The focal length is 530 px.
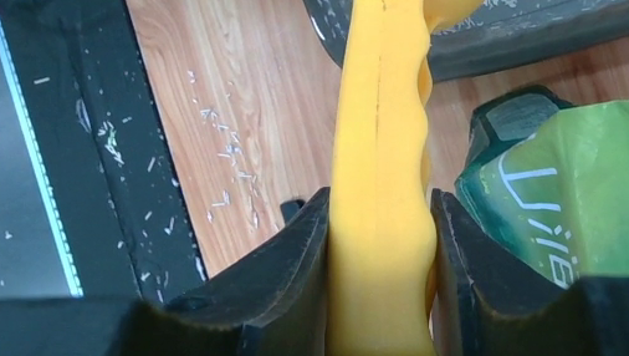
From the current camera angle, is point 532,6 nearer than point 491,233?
No

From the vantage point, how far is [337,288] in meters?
0.11

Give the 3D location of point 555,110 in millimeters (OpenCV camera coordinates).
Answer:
(164, -46, 344)

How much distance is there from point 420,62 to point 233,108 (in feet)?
1.18

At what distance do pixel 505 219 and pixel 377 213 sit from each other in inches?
7.79

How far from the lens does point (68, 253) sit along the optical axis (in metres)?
0.53

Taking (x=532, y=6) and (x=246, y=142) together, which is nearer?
(x=532, y=6)

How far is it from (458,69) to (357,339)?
0.28 metres

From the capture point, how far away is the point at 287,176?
0.47 m

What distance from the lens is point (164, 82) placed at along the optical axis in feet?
1.61

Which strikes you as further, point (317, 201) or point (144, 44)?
point (144, 44)

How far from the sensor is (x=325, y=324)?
0.11 m

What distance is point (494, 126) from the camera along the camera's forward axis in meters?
0.36

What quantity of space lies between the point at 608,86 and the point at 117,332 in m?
0.45

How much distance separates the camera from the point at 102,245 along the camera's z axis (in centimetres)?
51.7

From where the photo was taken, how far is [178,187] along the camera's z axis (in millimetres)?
499

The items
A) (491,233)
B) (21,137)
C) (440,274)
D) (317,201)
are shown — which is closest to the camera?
(440,274)

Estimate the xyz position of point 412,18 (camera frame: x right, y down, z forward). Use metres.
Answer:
(0.027, -0.043, 0.140)

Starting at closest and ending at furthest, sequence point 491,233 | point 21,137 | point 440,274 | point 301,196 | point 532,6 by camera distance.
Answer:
point 440,274 < point 491,233 < point 532,6 < point 301,196 < point 21,137

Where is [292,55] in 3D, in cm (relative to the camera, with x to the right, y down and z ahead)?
(-1.8, -10.6, 45.9)

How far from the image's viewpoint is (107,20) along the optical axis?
19.49 inches

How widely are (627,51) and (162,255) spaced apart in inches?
17.15

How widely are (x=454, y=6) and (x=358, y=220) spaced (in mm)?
84
